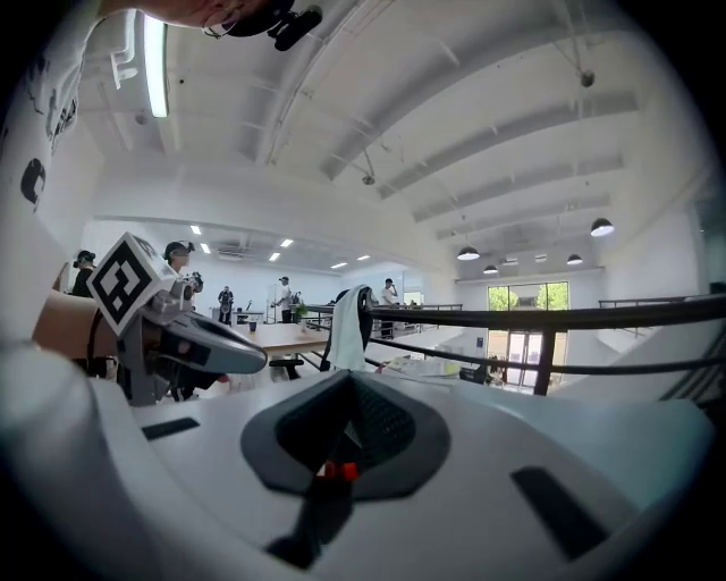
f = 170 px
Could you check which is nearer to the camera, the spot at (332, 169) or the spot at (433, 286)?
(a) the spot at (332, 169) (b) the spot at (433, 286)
(a)

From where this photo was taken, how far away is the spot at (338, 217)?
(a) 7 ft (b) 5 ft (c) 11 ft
(c)

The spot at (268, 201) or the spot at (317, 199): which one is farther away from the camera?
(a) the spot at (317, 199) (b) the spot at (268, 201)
(a)

